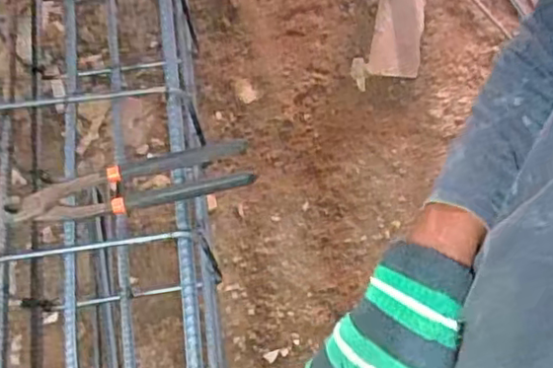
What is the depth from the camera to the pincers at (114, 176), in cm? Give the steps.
Edges: (5, 205), (240, 154)
True size parallel to the image plane ≈ 21.9 cm
Apparent size = sqrt((240 - 5)^2 + (205 - 154)^2) = 240 px
Focal length ≈ 630 px
Depth = focal length * true size / apparent size = 630 * 21.9 / 240 = 57.5 cm
